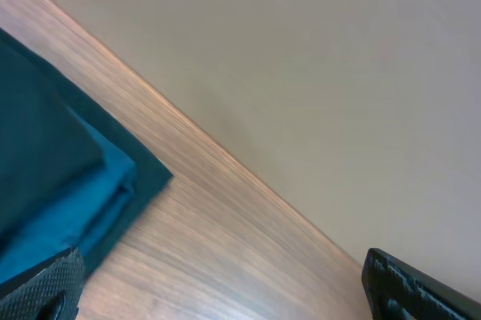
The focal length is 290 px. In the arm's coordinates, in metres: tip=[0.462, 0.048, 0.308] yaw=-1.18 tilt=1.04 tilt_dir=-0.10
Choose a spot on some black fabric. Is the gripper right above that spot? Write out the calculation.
Black fabric: pixel (18, 147)
Where the gripper would land: (49, 276)
Offset right in the image ≈ -0.064 m
Offset up in the image ≈ 0.087 m
Image right, in the arm's axes = (cos(yaw), sin(yaw)) = (cos(-1.18), sin(-1.18)) = (0.381, -0.925)
Image up, in the arm's axes = (-sin(yaw), cos(yaw)) = (0.925, 0.381)
Move = offset right * image right + offset up * image up = -0.064 * (0.381, -0.925) + 0.087 * (0.925, 0.381) = (0.056, 0.092) m
New position = tip + move = (0.462, 0.048) + (0.056, 0.092) = (0.518, 0.140) m
Distance to move = sqrt(0.056^2 + 0.092^2) = 0.108 m
Lined up (within 0.02 m)? 0.108 >= 0.02, so no
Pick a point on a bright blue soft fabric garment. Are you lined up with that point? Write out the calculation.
Bright blue soft fabric garment: pixel (71, 223)
Where the gripper would land: (49, 276)
Offset right in the image ≈ -0.010 m (measured in the arm's xy plane; from this camera angle, the point appears right of the landing spot)
Offset up in the image ≈ 0.042 m
Image right, in the arm's axes = (cos(yaw), sin(yaw)) = (cos(-1.18), sin(-1.18)) = (0.381, -0.925)
Image up, in the arm's axes = (-sin(yaw), cos(yaw)) = (0.925, 0.381)
Move = offset right * image right + offset up * image up = -0.010 * (0.381, -0.925) + 0.042 * (0.925, 0.381) = (0.035, 0.025) m
New position = tip + move = (0.462, 0.048) + (0.035, 0.025) = (0.497, 0.073) m
Distance to move = sqrt(0.035^2 + 0.025^2) = 0.043 m
Lined up (within 0.02 m)? 0.043 >= 0.02, so no
